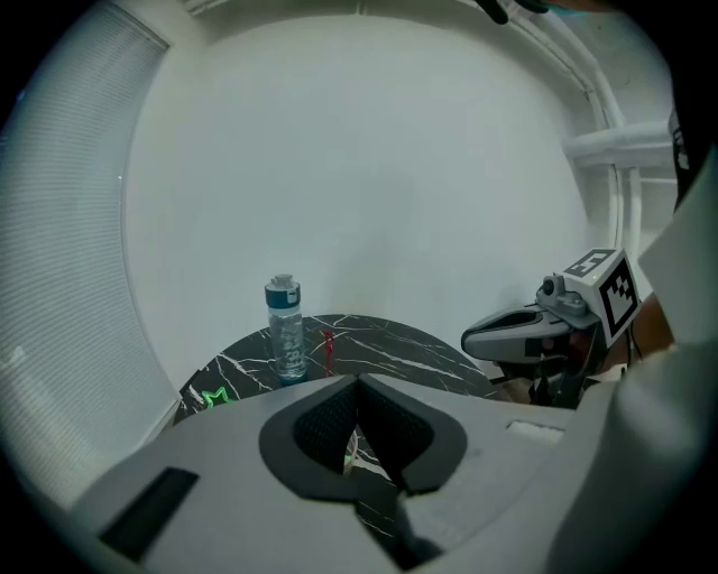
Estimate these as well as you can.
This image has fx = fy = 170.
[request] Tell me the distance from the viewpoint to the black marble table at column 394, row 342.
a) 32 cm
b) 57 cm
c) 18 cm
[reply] b
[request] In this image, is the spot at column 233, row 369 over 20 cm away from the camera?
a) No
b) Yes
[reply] b
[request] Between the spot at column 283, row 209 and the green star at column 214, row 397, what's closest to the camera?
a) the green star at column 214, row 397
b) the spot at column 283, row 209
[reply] a
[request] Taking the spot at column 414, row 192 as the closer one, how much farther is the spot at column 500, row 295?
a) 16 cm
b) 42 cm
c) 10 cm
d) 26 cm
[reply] a
